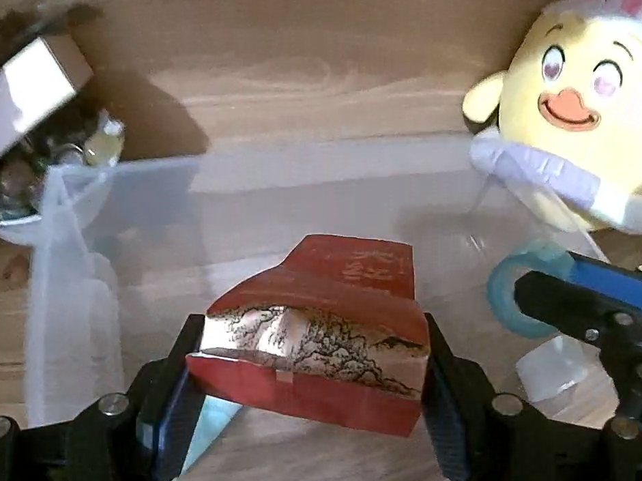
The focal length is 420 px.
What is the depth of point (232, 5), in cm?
23.7
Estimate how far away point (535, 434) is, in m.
0.062
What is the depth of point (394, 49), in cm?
29.7
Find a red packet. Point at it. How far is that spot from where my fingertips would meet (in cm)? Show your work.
Where the fingertips would meet: pixel (310, 326), depth ~ 13.1 cm
Red packet: pixel (325, 338), depth ~ 8.7 cm
Ahead = object depth - fingertip depth = 8.7 - 13.1 = -4.4 cm
Right of the fingertips ~ 0.3 cm
Down from the fingertips ~ -0.9 cm
Straight-line distance = sqrt(ahead**2 + right**2 + down**2) = sqrt((-4.4)**2 + 0.3**2 + (-0.9)**2) = 4.5 cm
